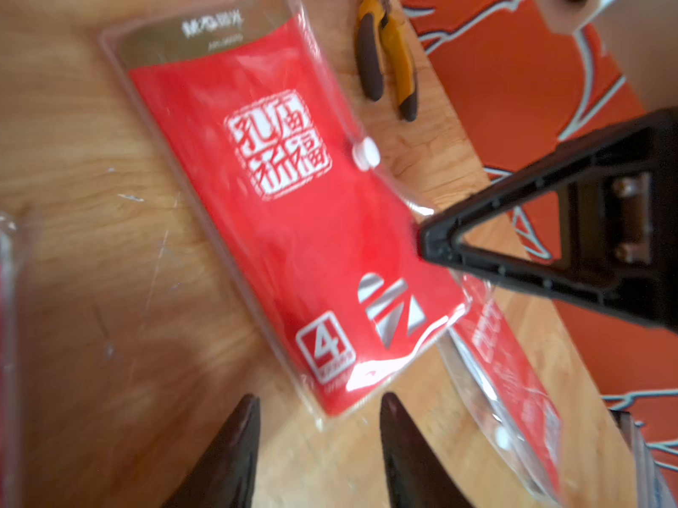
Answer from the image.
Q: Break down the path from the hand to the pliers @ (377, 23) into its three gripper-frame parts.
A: 52 mm right / 139 mm up / 247 mm forward
